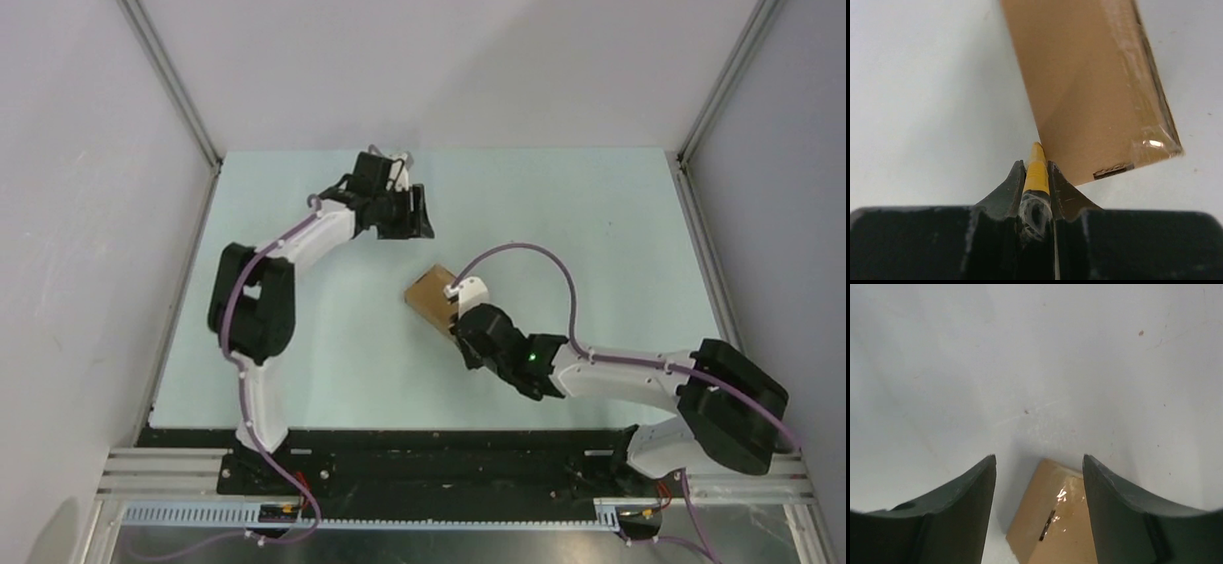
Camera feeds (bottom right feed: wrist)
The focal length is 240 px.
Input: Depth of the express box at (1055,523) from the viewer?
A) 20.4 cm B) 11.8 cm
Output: A) 20.4 cm
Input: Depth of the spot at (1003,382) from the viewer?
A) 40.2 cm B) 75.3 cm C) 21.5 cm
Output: C) 21.5 cm
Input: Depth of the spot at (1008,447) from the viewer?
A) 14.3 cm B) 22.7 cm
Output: B) 22.7 cm
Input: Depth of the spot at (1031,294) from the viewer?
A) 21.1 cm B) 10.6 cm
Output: A) 21.1 cm
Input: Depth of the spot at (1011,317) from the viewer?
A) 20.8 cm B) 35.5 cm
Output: A) 20.8 cm
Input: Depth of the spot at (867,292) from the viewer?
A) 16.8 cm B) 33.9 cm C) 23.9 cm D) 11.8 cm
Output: A) 16.8 cm
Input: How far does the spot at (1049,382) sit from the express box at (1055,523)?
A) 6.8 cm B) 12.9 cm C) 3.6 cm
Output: B) 12.9 cm
